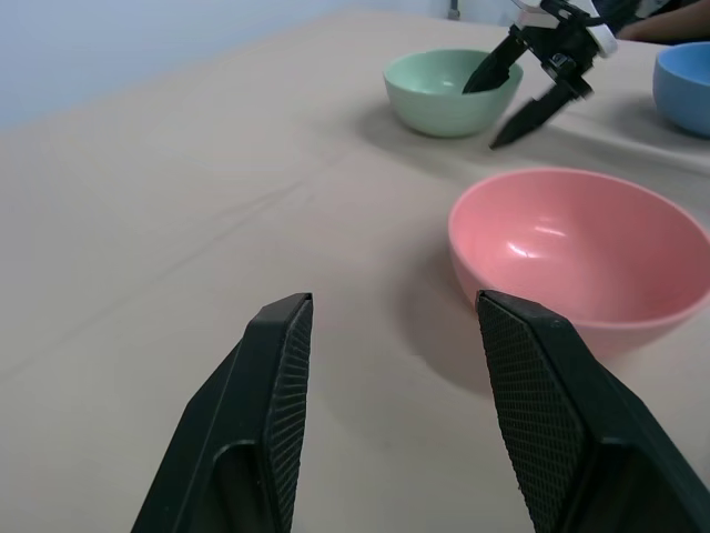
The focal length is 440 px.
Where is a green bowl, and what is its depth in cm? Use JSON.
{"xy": [423, 71], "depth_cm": 46.3}
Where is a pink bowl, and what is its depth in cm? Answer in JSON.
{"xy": [590, 244], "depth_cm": 26.8}
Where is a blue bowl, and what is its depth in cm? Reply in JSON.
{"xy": [691, 82], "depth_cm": 35.9}
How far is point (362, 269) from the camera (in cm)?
28.4
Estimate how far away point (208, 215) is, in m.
0.35
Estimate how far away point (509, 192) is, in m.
0.27
